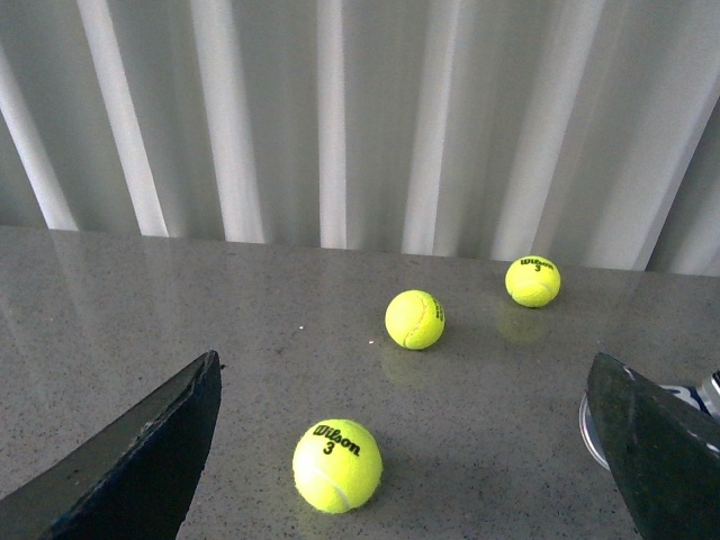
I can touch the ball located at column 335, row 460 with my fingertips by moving 2.6 cm left, 20.8 cm down and 13.6 cm forward.
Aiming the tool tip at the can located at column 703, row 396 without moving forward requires 26.1 cm right and 18.6 cm down.
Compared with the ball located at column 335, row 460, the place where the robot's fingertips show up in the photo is higher.
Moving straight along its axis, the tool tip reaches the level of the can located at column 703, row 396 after 17.7 cm.
